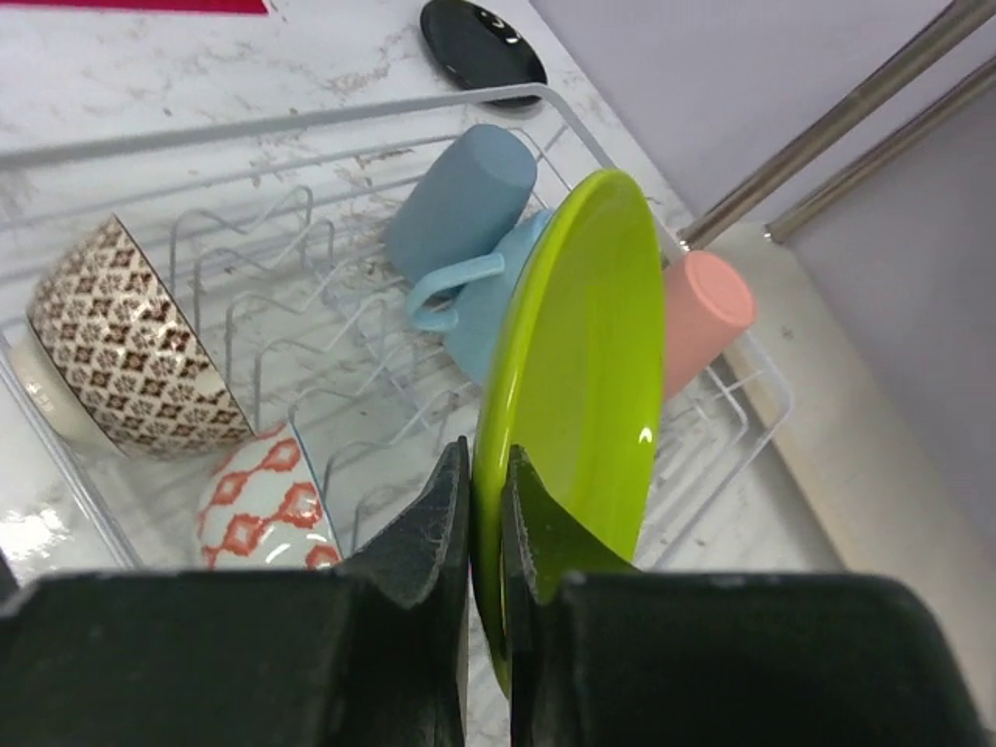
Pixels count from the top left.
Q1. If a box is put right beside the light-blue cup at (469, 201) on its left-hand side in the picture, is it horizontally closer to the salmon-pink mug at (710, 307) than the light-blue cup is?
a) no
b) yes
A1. a) no

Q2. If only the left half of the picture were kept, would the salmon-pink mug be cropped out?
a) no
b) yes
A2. b) yes

